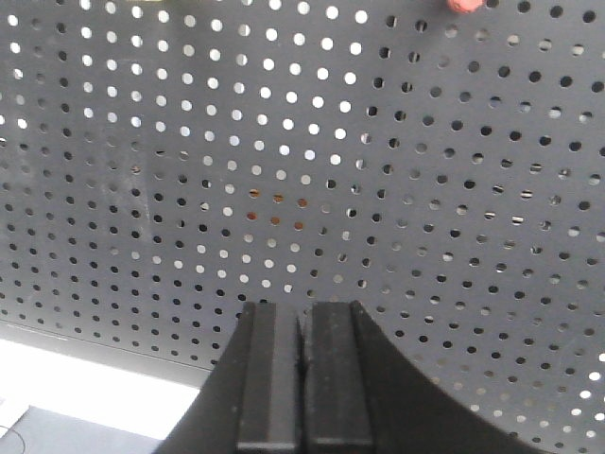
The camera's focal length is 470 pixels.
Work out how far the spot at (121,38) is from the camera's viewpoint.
28.3 cm
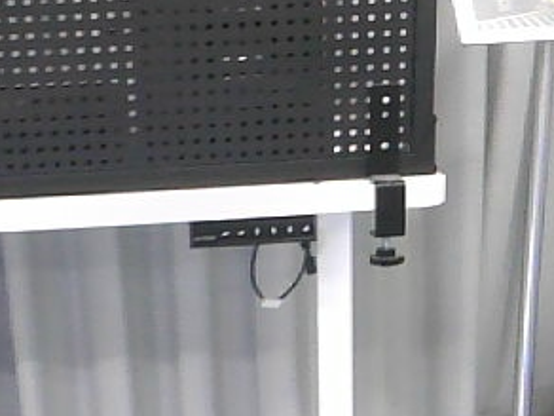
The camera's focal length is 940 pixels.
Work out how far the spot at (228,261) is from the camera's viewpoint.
171.0 cm
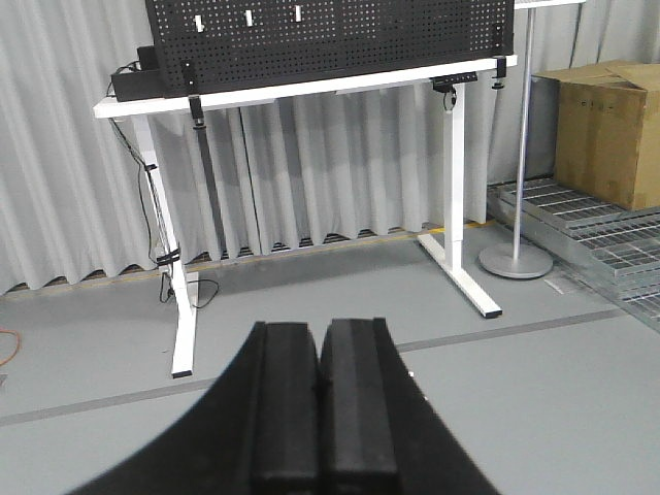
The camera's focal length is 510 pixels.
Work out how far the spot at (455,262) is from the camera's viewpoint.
198.2 cm
